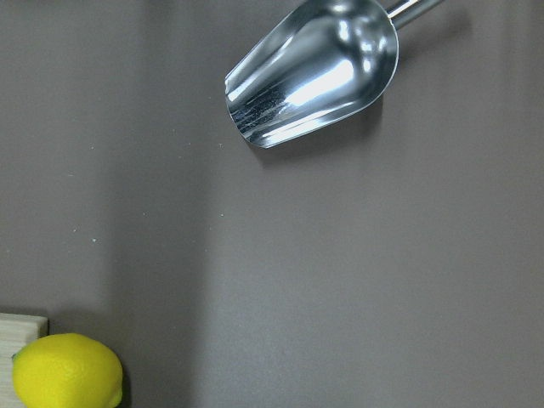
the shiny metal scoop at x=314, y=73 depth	32.4 centimeters.
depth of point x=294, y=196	35.5 centimeters.
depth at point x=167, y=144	35.5 centimeters.
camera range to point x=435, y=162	35.2 centimeters.
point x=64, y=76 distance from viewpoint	35.4 centimeters.
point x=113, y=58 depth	35.3 centimeters.
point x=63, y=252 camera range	36.0 centimeters.
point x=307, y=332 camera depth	35.9 centimeters.
